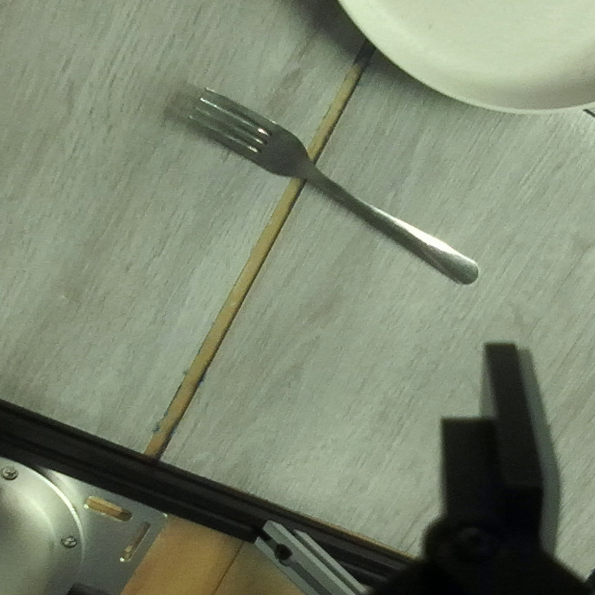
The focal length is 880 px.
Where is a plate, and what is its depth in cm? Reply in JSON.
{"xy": [534, 29], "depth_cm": 45.9}
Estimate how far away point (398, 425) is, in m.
0.544
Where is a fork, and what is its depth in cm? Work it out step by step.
Pixel: (241, 129)
Endpoints: (195, 103), (478, 268)
Apparent size = sqrt((478 - 195)**2 + (268 - 103)**2) = 328 px
Real size ~ 17.7 cm
Distance = focal length * real size / apparent size = 880 * 17.7 / 328 = 47.5 cm
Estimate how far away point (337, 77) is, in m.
0.454
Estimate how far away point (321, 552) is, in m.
0.536
